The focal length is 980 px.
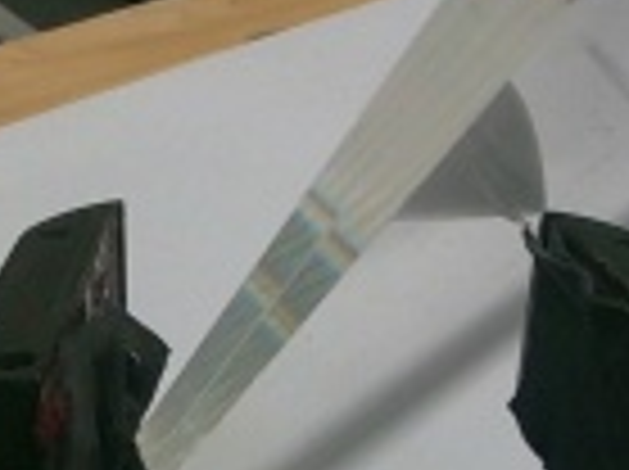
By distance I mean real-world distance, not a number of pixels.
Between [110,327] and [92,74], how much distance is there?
0.369 m

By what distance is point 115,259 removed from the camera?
0.101 meters

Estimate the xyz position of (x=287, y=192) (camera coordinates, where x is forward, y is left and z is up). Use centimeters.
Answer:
(35.5, 1.1, 1.5)

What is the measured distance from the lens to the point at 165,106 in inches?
15.49

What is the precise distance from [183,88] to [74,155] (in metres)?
0.070

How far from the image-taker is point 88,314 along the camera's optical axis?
0.087 meters

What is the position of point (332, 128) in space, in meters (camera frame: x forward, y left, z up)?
(0.395, -0.006, 0.042)

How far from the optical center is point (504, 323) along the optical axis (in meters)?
0.310

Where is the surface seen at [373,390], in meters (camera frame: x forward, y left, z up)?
(0.277, -0.016, -0.044)

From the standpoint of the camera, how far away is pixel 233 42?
487 mm

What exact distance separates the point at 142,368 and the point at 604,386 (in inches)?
1.72

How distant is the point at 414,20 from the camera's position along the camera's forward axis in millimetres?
494

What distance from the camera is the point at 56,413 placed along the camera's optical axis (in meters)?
0.076

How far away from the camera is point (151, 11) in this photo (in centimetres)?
50.4

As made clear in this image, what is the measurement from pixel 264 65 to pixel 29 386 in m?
0.373

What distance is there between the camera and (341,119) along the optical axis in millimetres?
403
